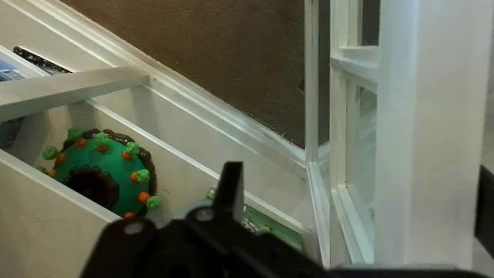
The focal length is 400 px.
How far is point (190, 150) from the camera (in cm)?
104.9
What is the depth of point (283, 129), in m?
1.145
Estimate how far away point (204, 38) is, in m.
1.087
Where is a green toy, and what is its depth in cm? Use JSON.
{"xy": [103, 164], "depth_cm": 68.4}
